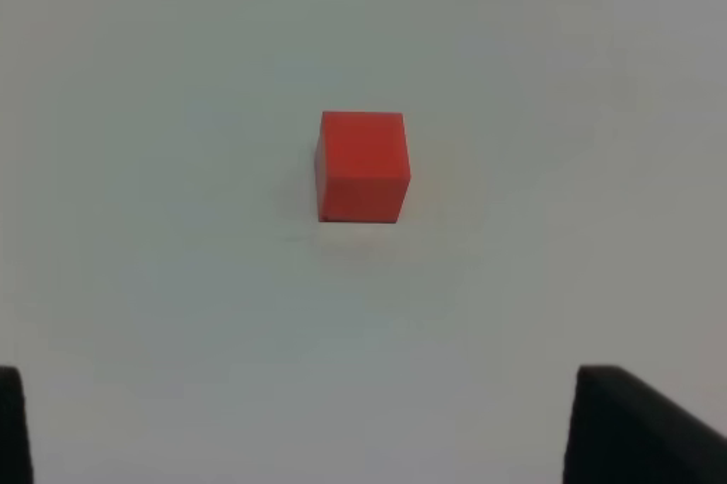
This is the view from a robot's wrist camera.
How wide is the red cube at column 362, row 166 from the gripper's point of view?
4.3 centimetres
Camera-to-red cube at column 362, row 166 range?
37.3 centimetres
